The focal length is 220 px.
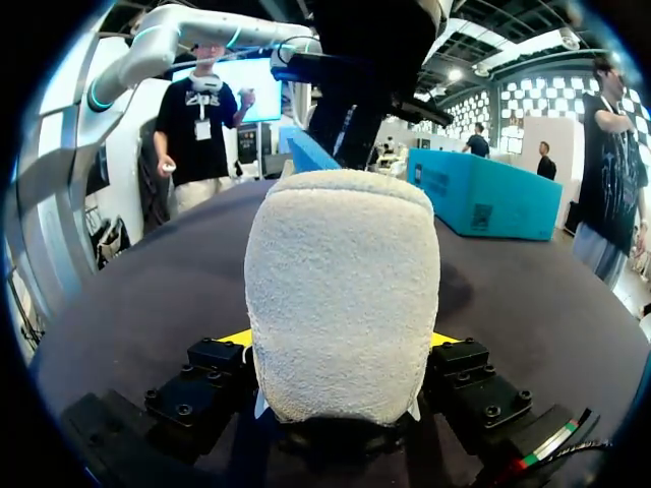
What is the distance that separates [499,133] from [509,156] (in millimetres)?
779

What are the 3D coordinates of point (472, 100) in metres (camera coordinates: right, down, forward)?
(4.503, -5.090, 4.886)

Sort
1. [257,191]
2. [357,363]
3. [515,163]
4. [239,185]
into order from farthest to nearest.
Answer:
[515,163] → [239,185] → [257,191] → [357,363]

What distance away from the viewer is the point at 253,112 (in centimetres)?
144.8

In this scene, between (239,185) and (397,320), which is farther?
(239,185)

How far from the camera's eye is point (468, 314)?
6.62 inches

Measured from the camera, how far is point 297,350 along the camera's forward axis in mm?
51

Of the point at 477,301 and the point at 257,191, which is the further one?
the point at 257,191

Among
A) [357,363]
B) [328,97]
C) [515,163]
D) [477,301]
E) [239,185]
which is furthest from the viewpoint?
[515,163]

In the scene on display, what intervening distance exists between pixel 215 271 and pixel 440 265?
278 millimetres

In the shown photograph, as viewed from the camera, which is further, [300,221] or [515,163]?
[515,163]

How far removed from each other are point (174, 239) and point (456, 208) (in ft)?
1.705

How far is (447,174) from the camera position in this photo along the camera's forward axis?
1.191ft

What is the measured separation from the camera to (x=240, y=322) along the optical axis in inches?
6.29

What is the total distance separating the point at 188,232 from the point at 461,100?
8508 millimetres

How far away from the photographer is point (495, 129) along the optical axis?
15.173 feet

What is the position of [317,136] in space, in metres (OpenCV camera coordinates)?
(-0.014, -0.074, 0.125)

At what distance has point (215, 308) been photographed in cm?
17.2

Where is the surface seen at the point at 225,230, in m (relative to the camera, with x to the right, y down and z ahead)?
(-0.205, -0.035, 0.344)

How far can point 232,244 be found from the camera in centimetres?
29.4

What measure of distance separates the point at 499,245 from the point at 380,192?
36.1cm

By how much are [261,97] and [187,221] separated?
1.633 meters

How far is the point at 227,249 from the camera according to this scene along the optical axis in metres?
0.279
